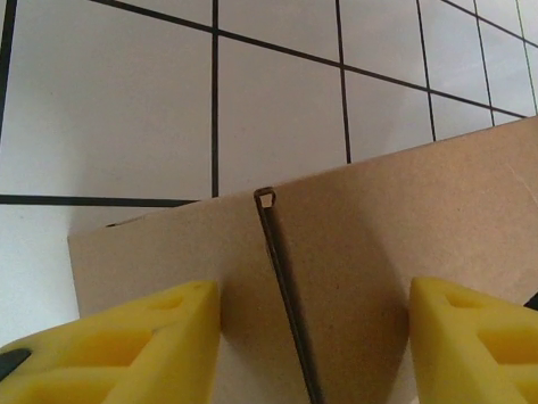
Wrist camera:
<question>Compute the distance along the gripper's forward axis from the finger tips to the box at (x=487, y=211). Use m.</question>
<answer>around 0.034 meters</answer>
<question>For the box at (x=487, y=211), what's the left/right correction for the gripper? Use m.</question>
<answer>0.049 meters to the right</answer>
